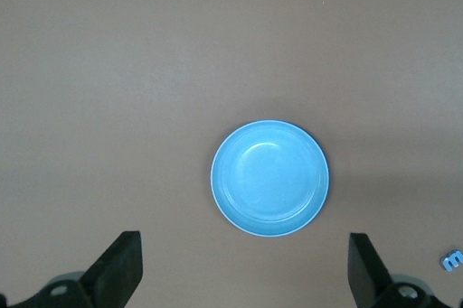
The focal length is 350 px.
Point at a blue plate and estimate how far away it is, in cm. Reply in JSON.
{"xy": [269, 178], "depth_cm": 61.1}
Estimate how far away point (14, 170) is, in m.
0.628
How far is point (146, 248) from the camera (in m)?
0.628
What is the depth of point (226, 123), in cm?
61.4
